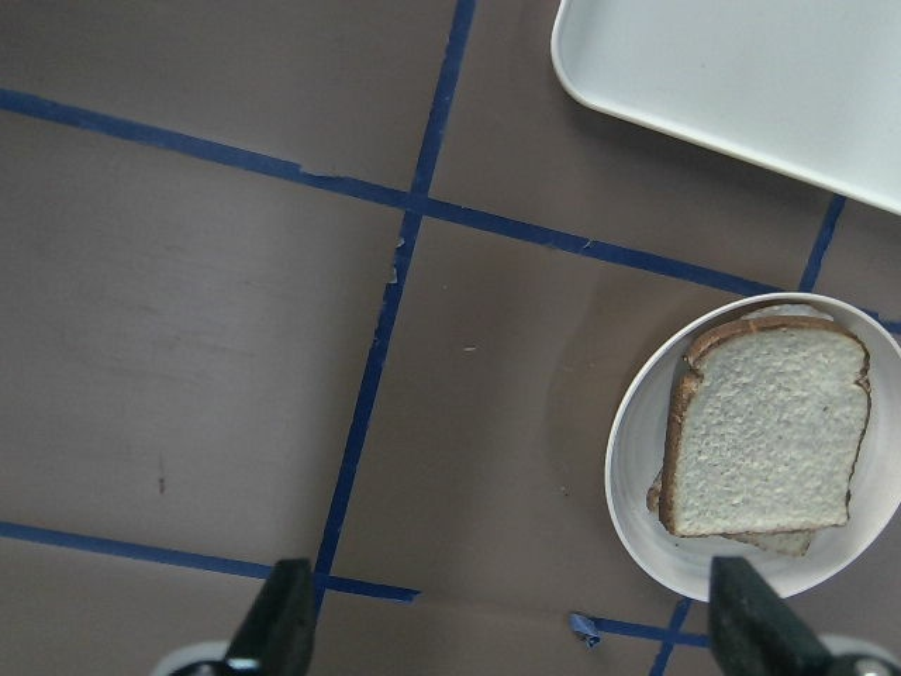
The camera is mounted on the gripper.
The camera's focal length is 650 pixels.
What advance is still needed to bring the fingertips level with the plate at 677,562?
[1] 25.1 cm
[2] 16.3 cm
1
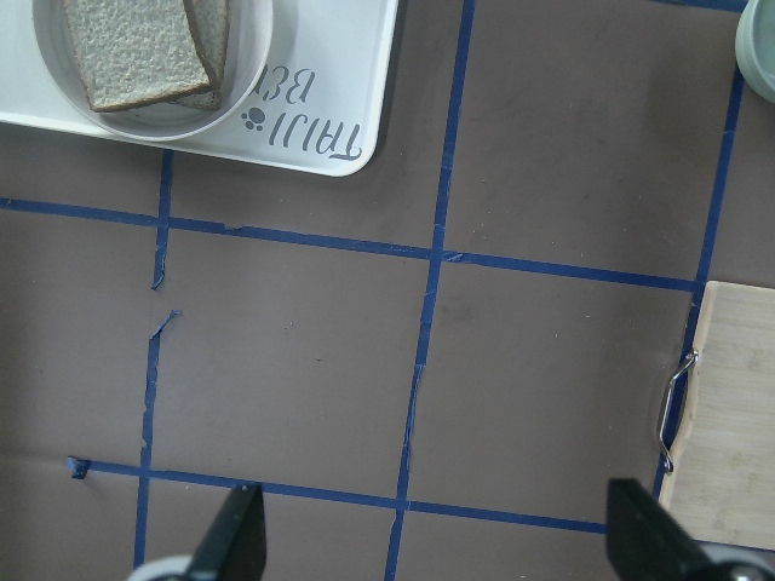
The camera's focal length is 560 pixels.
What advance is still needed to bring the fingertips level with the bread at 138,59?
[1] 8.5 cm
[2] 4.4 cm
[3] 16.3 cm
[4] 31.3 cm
4
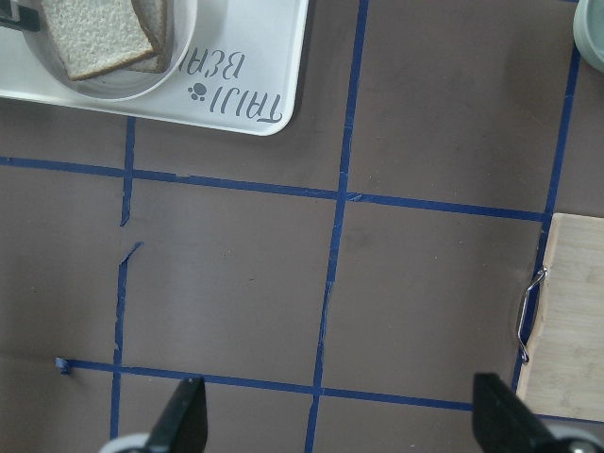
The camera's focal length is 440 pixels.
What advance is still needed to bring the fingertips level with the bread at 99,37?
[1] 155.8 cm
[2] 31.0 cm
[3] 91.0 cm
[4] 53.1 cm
2
